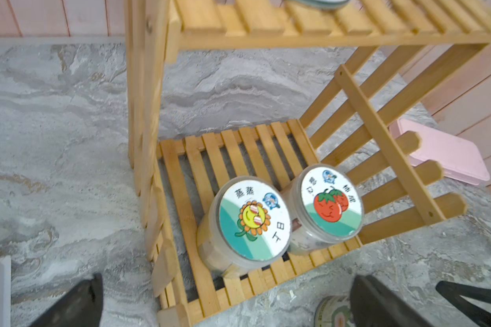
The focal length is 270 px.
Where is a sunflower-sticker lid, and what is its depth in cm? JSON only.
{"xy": [255, 223], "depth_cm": 25.6}
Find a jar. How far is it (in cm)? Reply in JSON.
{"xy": [324, 202], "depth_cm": 28.8}
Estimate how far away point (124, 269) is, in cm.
30.1
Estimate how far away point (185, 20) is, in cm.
11.0
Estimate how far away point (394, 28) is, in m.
0.158
